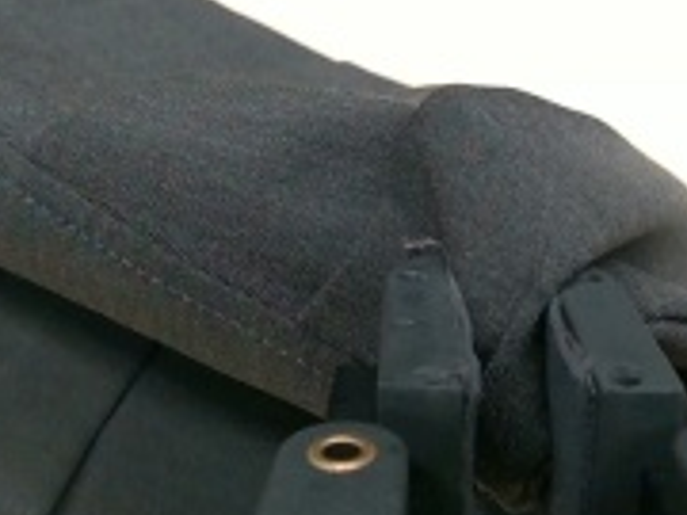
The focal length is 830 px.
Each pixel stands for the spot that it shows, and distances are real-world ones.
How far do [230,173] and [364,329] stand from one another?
1.78 inches

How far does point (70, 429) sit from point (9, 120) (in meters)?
0.070

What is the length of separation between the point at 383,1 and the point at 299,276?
0.579 ft

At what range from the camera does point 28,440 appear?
0.193 metres

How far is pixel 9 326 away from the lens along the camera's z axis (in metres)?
0.211

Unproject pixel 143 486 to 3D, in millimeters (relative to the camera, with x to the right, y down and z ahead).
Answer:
(-44, 51, 187)

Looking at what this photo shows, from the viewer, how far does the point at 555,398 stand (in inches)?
3.51

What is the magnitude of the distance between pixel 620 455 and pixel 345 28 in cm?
23.8

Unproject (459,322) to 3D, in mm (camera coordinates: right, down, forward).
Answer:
(13, 7, 92)

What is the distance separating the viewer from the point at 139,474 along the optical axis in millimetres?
189

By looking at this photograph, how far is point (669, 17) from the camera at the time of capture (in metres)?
0.299

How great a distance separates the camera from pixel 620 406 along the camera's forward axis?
0.075 metres

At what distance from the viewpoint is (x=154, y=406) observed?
199 millimetres

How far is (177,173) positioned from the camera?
0.558 ft

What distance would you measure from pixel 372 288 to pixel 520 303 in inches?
1.79

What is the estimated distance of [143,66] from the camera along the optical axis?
256 mm

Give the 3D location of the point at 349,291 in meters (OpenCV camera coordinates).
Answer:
(0.001, 0.006, 0.151)

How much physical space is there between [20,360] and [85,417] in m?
0.023

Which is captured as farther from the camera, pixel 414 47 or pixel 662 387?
pixel 414 47
